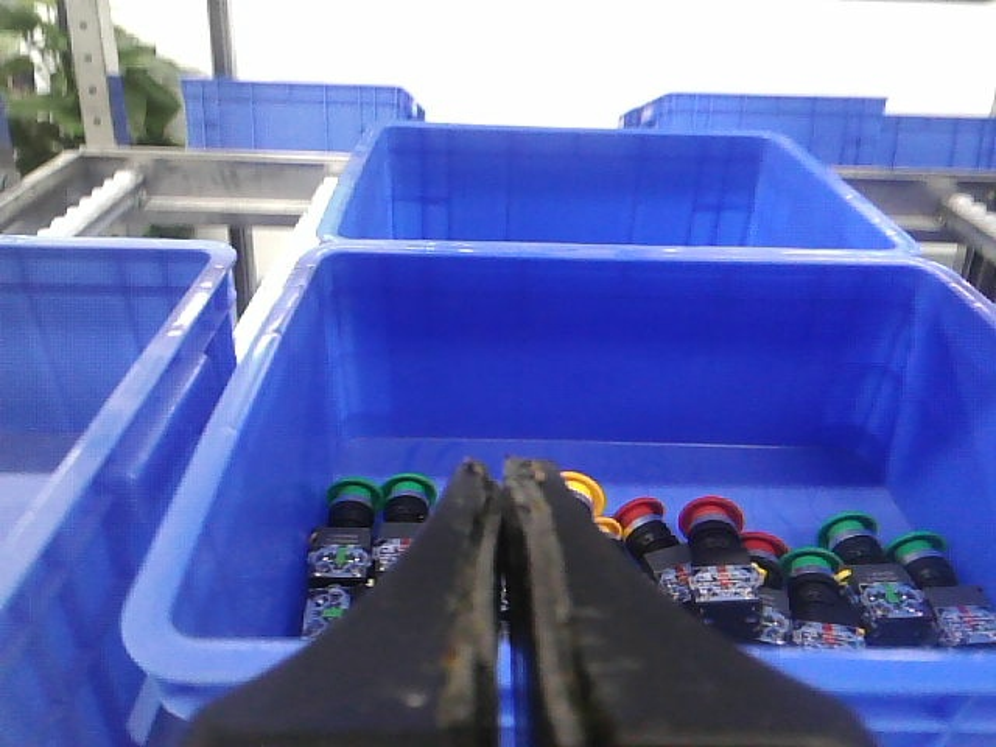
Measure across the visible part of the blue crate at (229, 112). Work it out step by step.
True span ≈ 46.9 cm
Edge pixels: (185, 113), (423, 118)
Span in pixels = sqrt((423 - 185)^2 + (118 - 113)^2) = 238 px
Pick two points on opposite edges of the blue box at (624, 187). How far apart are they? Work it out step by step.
True span ≈ 43.0 cm
Edge pixels: (338, 184), (854, 190)
Span in pixels = sqrt((854 - 338)^2 + (190 - 184)^2) = 516 px
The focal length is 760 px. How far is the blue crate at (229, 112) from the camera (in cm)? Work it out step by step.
Distance = focal length * true span / span in pixels = 760 * 46.9 / 238 = 149.8 cm
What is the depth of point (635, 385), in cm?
56.3
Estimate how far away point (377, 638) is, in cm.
7.2
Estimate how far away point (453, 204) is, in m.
0.83
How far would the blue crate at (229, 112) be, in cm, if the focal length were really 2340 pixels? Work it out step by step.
Distance = focal length * true span / span in pixels = 2340 * 46.9 / 238 = 461.1 cm
